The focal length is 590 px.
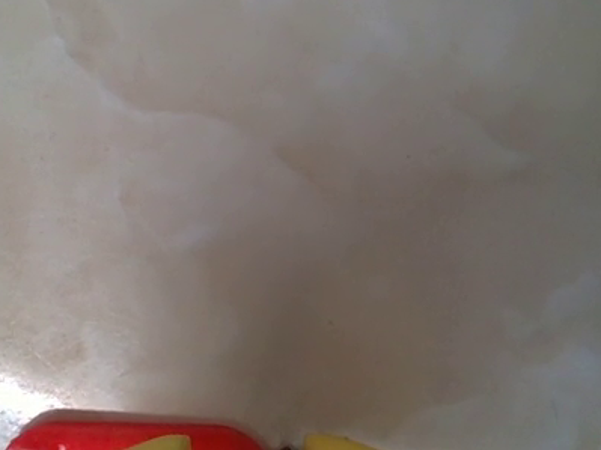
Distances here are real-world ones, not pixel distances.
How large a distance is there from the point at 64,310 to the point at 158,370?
19 mm

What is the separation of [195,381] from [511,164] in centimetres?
6.2

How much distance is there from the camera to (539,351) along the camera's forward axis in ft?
0.33

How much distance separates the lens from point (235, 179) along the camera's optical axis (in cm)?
9.4

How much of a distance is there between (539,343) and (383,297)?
27 millimetres

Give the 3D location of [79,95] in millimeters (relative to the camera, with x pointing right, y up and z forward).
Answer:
(-35, 21, 91)

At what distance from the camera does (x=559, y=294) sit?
98mm

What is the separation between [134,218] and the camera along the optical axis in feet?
0.31

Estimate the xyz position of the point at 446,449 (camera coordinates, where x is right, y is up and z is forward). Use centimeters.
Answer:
(2.5, -3.8, 10.3)

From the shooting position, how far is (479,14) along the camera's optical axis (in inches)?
3.55

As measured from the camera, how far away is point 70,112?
0.09 metres

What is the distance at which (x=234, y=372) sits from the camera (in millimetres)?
100

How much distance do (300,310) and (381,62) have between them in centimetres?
4.1

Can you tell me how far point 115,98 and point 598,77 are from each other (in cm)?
7.3

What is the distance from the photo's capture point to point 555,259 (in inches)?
3.82

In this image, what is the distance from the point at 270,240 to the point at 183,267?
0.60 inches

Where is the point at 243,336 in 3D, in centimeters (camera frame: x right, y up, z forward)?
(-1.0, -1.9, 9.9)

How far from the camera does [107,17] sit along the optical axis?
0.09 metres
